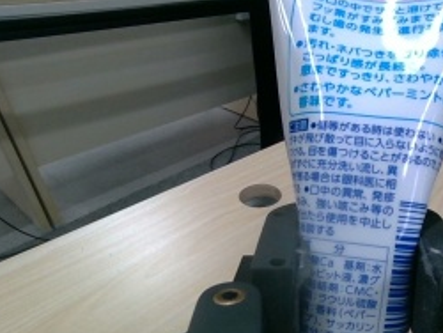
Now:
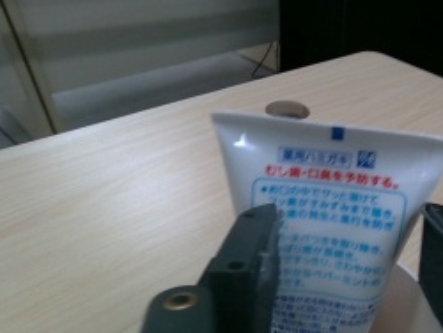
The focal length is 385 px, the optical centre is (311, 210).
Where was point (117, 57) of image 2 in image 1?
[101, 125]
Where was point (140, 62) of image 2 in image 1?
[124, 128]
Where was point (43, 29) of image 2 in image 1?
[28, 107]
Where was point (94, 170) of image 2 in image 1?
[76, 282]
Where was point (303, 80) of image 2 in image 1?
[276, 159]
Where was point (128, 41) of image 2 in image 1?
[111, 110]
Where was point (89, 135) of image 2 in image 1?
[71, 242]
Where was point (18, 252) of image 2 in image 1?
out of view
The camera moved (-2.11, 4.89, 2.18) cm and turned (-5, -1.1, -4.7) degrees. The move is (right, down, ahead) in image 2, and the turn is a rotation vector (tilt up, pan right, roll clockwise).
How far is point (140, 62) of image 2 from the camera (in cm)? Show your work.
Same point in image 1: (124, 128)
Lens distortion: small
Corrected for the turn = (124, 128) rotated by (5, 1.1, 4.7) degrees = (137, 78)
Parallax in y = 78 - 62 = 16 px
Pixels from centre = 78 - 210 = -132 px
Depth = (focal length × move down - pixels from centre × move ahead) / parallax = (385 × 4.89 - (-132) × 2.18) / 16 = (1882.65 - (-287.76)) / 16 = 2170.41 / 16 = 135.7 cm
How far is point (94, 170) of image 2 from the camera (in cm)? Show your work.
Same point in image 1: (76, 282)
Lens distortion: small
Corrected for the turn = (76, 282) rotated by (5, 1.1, 4.7) degrees = (85, 228)
Parallax in y = 228 - 170 = 58 px
Pixels from centre = 228 - 210 = 18 px
Depth = (focal length × move down - pixels from centre × move ahead) / parallax = (385 × 4.89 - 18 × 2.18) / 58 = (1882.65 - 39.24) / 58 = 1843.41 / 58 = 31.8 cm
